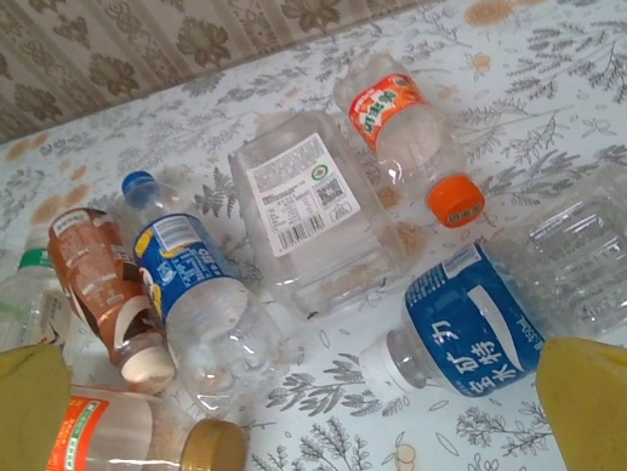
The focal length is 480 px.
1. If you cropped rows off the bottom of the photo one at a time, which of the orange-label bottle @ (394,92) or the blue-capped bottle @ (227,346) would disappear first?
the blue-capped bottle
2. An arm moving in from the image's left side grabs the first object it reaches horizontally. Which is it, the Pocari bottle @ (591,262) or the blue-capped bottle @ (227,346)?
the blue-capped bottle
3. If a finger tracing straight across the picture must touch the orange-label bottle @ (394,92) before the blue-capped bottle @ (227,346), does it start from the left or right?
right
4. Does the right side of the frame lie nearer to the Pocari bottle @ (591,262) than the left side does?
yes
